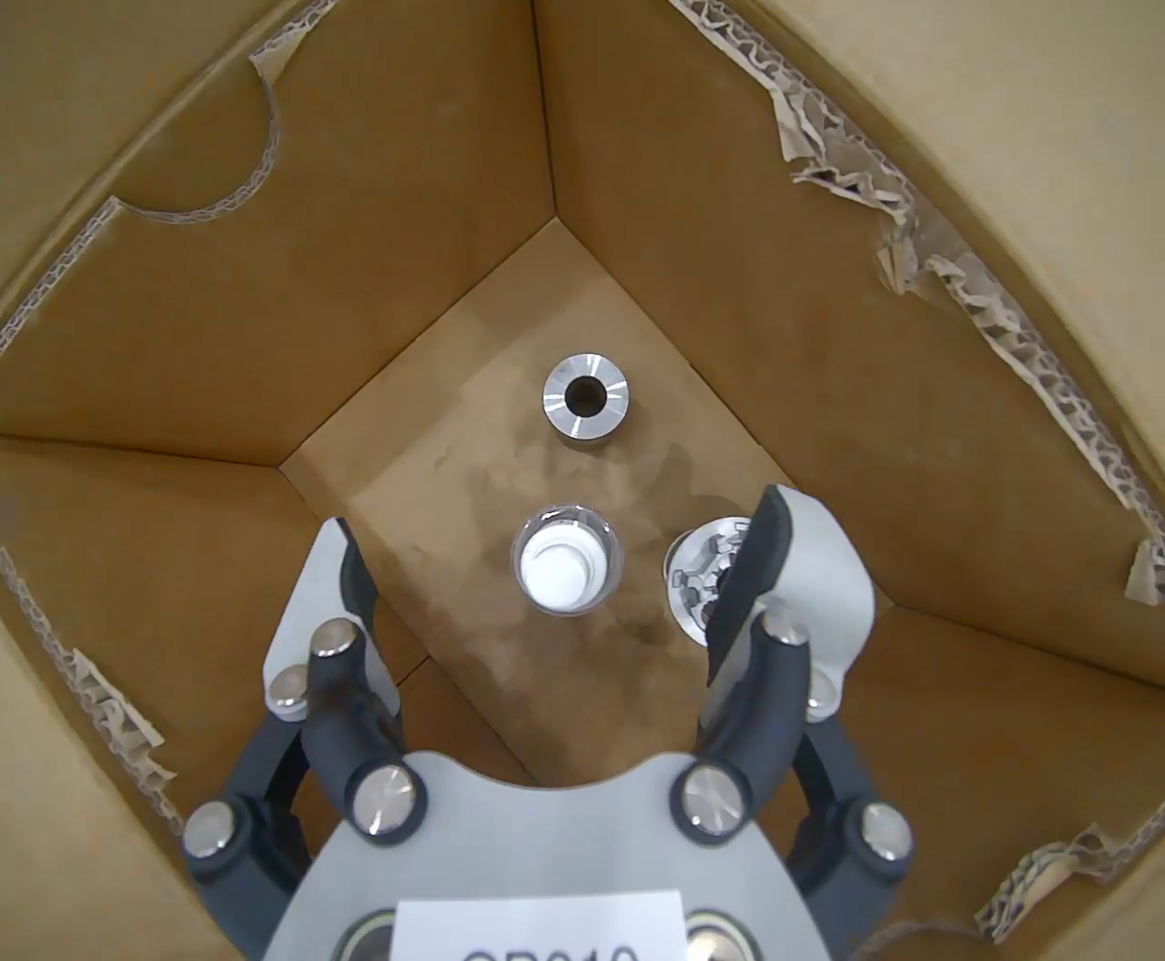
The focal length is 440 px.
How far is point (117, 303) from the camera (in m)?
0.123
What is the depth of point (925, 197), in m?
0.089
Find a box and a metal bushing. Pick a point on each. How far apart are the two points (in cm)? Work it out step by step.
Box: pixel (240, 348), depth ~ 17.1 cm
Metal bushing: pixel (584, 395), depth ~ 21.4 cm
Difference in the image plane ~ 13.9 cm
Depth difference = 21.4 - 17.1 = 4.3 cm
Total distance = sqrt(difference in the image plane**2 + depth difference**2) = sqrt(13.9**2 + 4.3**2) = 14.5 cm
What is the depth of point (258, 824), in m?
0.066
